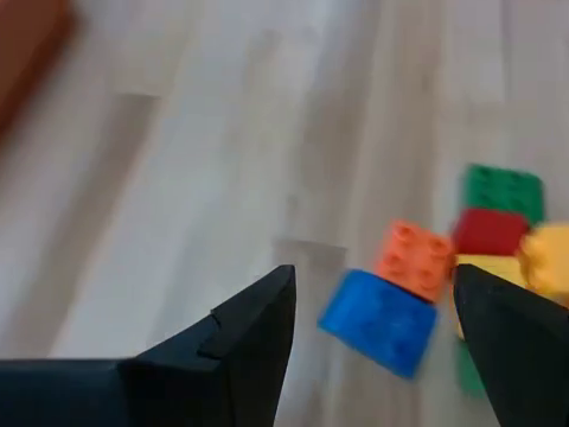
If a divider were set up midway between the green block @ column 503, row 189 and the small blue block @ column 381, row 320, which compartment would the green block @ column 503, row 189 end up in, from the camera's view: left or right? right
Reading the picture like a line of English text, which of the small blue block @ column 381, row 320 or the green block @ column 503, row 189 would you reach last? the green block
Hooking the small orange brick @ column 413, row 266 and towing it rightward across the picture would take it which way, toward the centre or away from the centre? away from the centre
